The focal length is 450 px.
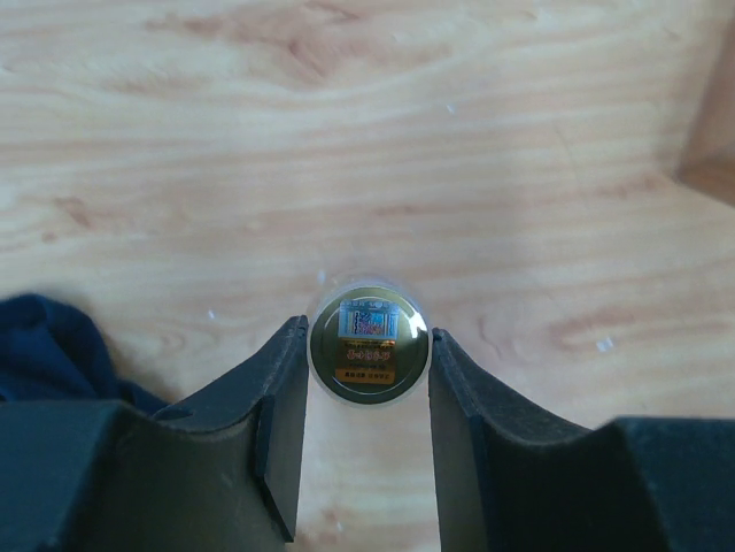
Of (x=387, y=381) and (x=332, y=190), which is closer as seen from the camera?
(x=387, y=381)

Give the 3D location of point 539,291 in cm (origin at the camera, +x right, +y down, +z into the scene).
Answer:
(9.4, 0.6, 25.6)

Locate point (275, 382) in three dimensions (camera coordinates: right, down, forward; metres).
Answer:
(-0.021, 0.021, 0.093)

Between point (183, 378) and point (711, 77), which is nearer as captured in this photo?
point (183, 378)

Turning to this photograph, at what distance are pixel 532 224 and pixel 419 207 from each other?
0.217ft

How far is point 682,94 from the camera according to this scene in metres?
0.27

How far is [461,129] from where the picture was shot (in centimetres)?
26.5

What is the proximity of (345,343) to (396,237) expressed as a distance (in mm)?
131

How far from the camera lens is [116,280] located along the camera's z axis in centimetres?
25.0

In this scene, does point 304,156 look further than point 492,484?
Yes

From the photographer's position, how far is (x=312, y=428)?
0.24 m

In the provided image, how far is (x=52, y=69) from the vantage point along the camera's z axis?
26.3 cm

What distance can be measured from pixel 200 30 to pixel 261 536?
285 millimetres

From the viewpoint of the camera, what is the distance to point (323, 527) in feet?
0.78

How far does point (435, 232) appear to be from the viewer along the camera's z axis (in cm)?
25.8

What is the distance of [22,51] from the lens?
26.3cm

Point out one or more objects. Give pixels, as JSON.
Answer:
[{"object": "clear round pill bottle", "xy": [369, 342]}]

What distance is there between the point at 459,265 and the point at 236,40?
18.9 cm
